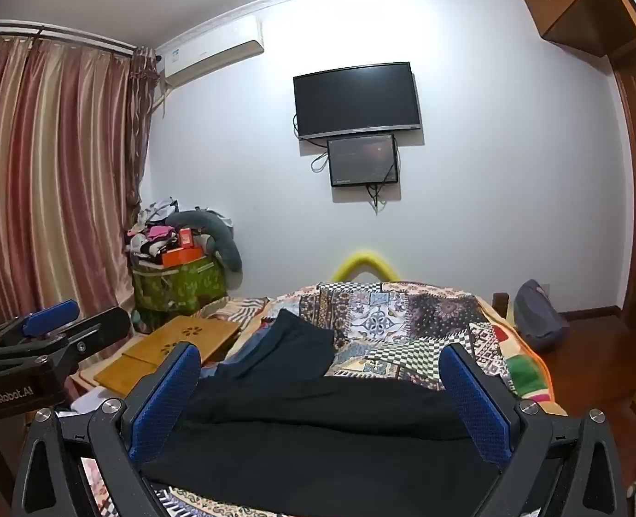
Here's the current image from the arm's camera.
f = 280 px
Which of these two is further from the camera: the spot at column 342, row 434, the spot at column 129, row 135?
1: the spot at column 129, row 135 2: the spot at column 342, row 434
1
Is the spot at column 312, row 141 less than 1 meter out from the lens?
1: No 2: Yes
1
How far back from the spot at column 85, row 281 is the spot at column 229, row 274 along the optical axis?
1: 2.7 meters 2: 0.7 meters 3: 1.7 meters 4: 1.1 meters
2
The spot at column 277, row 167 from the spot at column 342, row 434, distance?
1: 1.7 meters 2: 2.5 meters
1
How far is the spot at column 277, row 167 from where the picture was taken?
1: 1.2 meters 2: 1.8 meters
2
